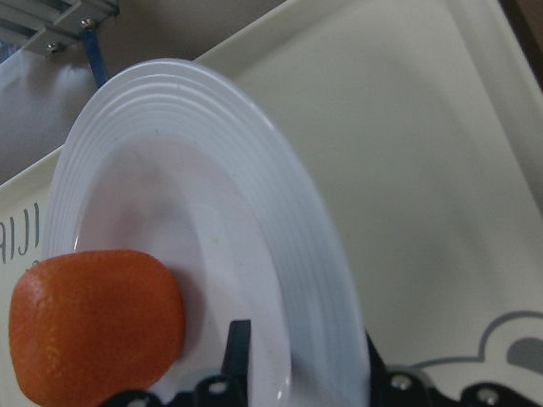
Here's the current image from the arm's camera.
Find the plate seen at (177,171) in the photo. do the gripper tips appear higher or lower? lower
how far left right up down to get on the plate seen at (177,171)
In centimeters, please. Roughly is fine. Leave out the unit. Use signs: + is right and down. -4, -6
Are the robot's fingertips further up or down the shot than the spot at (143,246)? down
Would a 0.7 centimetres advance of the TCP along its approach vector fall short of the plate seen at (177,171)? yes
